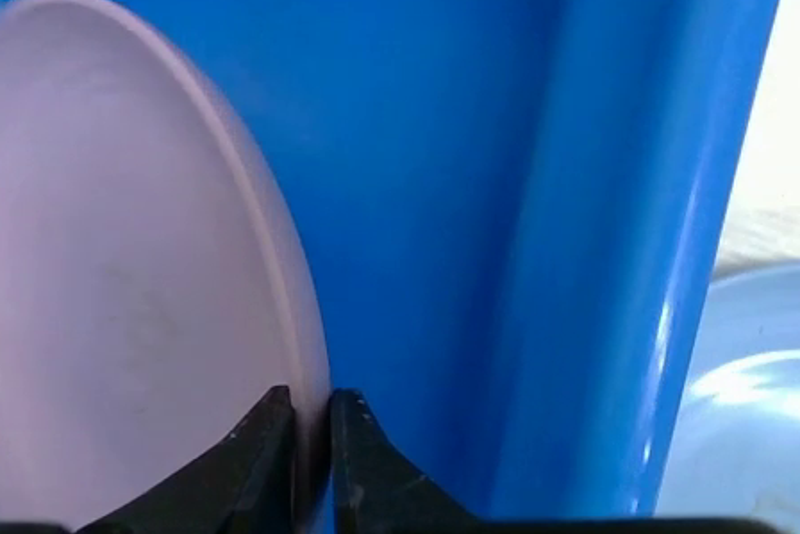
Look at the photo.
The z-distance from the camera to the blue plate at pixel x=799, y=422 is 0.24 m.
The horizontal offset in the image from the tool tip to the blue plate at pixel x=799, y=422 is 0.16 m to the right.
